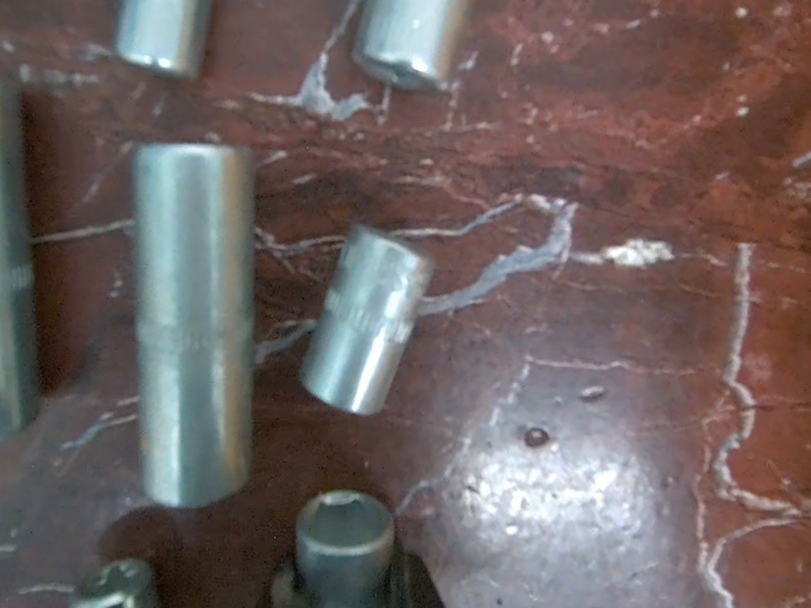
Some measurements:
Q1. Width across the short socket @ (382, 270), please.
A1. 13 mm

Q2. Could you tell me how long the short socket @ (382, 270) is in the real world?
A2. 25 mm

